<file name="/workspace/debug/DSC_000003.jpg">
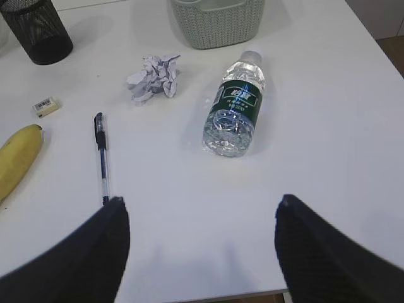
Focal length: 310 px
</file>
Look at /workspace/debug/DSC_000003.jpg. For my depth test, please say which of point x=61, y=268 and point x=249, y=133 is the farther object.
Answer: point x=249, y=133
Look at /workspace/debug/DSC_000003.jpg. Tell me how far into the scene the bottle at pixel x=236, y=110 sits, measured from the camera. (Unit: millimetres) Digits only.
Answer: 364
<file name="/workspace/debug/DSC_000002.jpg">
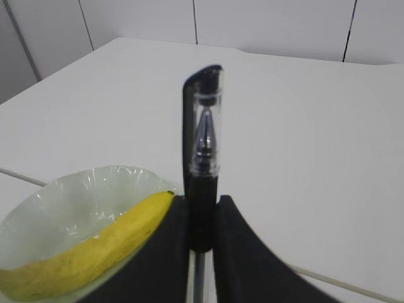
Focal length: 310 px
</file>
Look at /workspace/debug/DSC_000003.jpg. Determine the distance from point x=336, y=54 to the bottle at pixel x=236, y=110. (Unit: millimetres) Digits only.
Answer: 230
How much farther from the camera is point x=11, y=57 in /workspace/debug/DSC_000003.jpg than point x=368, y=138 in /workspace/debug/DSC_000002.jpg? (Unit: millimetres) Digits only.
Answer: 80
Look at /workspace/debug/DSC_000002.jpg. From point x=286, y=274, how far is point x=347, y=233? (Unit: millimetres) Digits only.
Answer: 350
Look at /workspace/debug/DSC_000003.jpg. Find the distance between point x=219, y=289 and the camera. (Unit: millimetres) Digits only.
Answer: 303
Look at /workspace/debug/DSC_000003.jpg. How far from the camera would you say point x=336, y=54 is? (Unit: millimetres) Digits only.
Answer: 486
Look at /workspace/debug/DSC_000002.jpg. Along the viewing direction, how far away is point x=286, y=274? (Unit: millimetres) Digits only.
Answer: 69
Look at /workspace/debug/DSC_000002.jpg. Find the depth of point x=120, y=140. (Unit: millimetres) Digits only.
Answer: 562
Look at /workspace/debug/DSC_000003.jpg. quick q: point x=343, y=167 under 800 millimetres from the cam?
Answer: yes
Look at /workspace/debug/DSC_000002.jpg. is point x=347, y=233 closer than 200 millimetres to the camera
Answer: no
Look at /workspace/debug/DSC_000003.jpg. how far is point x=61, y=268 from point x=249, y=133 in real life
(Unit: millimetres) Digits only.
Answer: 307
